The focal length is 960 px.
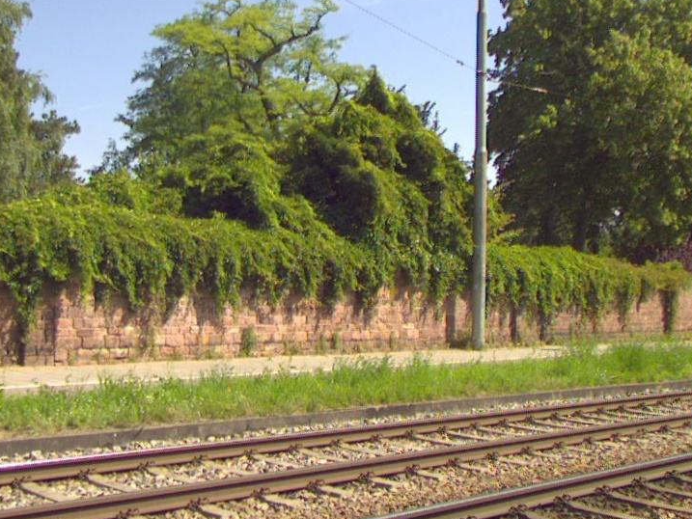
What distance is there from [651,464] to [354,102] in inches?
587

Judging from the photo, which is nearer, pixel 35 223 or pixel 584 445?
pixel 584 445

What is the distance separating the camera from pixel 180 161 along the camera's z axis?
19.3 m

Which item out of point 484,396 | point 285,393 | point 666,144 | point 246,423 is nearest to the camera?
point 246,423

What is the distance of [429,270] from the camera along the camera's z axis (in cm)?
2334

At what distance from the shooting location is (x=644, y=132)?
37730mm

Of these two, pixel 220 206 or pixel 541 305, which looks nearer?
pixel 220 206

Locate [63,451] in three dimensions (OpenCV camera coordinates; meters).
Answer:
(-2.64, 1.72, 8.60)

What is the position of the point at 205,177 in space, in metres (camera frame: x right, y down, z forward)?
(-2.83, -1.58, 18.93)

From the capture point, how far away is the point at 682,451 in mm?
10509

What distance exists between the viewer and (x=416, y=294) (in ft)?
77.2

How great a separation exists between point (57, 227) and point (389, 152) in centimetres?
993

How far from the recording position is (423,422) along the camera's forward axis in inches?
454

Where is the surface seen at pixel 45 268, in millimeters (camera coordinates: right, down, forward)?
(-4788, 134, 14818)

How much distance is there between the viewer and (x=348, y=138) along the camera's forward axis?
875 inches

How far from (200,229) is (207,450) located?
914 centimetres

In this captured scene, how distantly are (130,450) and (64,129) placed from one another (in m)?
51.7

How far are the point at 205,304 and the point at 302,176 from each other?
16.1 ft

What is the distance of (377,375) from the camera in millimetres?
12708

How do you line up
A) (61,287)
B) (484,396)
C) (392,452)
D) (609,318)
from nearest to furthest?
(392,452) → (484,396) → (61,287) → (609,318)

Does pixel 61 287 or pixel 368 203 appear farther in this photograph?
pixel 368 203

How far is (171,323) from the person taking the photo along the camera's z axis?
1740 centimetres

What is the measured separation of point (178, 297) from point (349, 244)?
15.9ft
